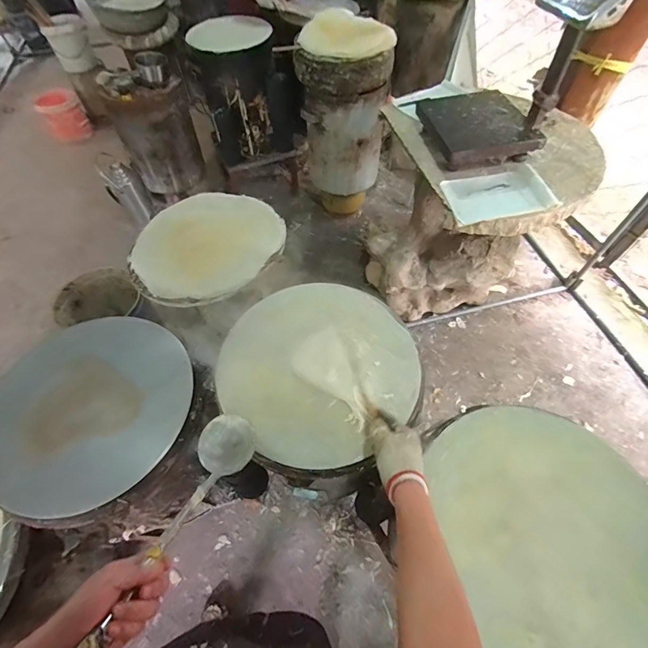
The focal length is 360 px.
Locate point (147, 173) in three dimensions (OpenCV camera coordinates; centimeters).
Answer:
(-98.0, -83.5, 200.7)

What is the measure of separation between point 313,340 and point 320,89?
1.316 metres

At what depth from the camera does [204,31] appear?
168.1 centimetres

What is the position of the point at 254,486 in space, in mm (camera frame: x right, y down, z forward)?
(-196, 454, 1016)

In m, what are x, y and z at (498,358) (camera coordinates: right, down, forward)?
(0.792, 0.158, 1.643)

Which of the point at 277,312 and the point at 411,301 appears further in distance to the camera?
the point at 411,301

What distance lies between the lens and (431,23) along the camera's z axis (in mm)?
1897

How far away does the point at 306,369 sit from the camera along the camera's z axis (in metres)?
0.694

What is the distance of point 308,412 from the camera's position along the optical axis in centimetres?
66.2

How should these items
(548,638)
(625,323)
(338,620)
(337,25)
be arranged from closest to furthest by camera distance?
(548,638), (338,620), (337,25), (625,323)

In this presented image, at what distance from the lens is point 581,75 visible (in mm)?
1793

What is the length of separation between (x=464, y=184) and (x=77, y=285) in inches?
55.80

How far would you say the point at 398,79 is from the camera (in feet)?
7.117

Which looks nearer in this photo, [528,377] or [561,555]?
[561,555]

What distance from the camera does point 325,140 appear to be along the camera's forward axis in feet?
5.663

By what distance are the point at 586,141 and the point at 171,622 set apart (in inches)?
84.73

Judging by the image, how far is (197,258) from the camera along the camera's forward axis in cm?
87.8

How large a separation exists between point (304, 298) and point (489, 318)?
1298mm

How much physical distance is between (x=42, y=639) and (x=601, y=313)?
7.112 feet

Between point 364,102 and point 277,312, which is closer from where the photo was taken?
point 277,312

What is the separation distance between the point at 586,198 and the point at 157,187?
2067mm

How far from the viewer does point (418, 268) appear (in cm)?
154.3

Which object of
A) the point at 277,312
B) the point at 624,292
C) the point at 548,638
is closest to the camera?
the point at 548,638
